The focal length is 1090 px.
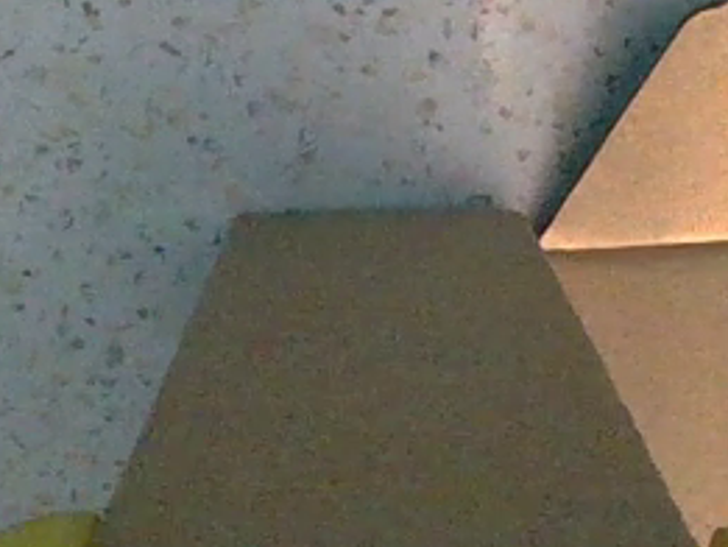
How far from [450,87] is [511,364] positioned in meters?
0.074

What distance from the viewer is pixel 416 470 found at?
0.335 feet

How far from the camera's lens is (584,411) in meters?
0.114

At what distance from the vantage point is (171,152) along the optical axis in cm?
18.5

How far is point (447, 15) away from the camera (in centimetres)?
18.3

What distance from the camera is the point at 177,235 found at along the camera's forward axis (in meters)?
0.189

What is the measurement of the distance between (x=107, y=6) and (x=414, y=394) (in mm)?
94

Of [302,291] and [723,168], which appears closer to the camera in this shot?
[302,291]

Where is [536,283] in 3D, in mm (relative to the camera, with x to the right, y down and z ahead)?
(25, 1, 154)

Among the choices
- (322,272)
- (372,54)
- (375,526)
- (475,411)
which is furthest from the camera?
(372,54)

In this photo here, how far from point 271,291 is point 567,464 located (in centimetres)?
5.9

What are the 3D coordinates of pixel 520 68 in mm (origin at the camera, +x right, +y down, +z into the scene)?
(27, -36, 188)

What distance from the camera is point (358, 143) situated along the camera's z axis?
0.188 meters

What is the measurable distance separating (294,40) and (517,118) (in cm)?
4.2

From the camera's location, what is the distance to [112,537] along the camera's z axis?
0.091 m

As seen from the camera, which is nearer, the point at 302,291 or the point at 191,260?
the point at 302,291

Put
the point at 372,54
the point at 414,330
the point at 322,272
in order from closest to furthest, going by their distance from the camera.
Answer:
the point at 414,330 < the point at 322,272 < the point at 372,54

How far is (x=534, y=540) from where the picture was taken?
0.299 feet

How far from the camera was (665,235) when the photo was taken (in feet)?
0.650

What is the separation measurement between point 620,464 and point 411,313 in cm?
4.4

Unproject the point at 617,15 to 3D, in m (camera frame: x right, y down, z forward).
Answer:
(0.045, -0.045, 0.187)

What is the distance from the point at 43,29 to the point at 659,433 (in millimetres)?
135

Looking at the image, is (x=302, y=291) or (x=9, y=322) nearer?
(x=302, y=291)
